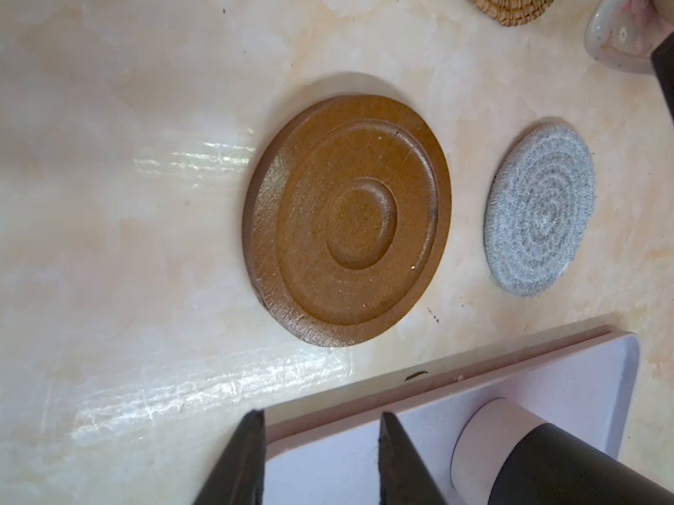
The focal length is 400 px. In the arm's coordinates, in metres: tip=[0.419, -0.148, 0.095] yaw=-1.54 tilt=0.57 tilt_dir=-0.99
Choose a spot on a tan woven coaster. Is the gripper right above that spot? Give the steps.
Tan woven coaster: at (499, 0)
Spot straight below the gripper: (222, 303)
Offset right in the image ≈ 0.148 m
Offset up in the image ≈ 0.129 m
Image right, in the arm's axes = (cos(yaw), sin(yaw)) = (cos(-1.54), sin(-1.54)) = (0.031, -1.000)
Image up, in the arm's axes = (-sin(yaw), cos(yaw)) = (1.000, 0.031)
Move = offset right × image right + offset up × image up = 0.148 × (0.031, -1.000) + 0.129 × (1.000, 0.031) = (0.134, -0.144) m
Target = tip + move = (0.419, -0.148) + (0.134, -0.144) = (0.553, -0.292) m
Distance to move = √(0.134² + (-0.144)²) = 0.197 m
Lined up (within 0.02 m)? 0.197 ≥ 0.02, so no
